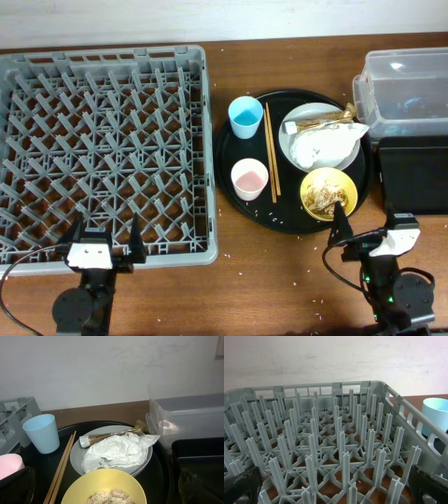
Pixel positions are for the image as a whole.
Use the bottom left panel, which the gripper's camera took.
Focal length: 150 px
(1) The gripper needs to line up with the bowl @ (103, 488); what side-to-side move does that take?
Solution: My estimate is 0.5 centimeters left.
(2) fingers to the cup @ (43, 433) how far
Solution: Close to 29.9 centimeters.
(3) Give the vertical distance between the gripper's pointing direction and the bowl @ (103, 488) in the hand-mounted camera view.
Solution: Estimate: 13.0 centimeters down.
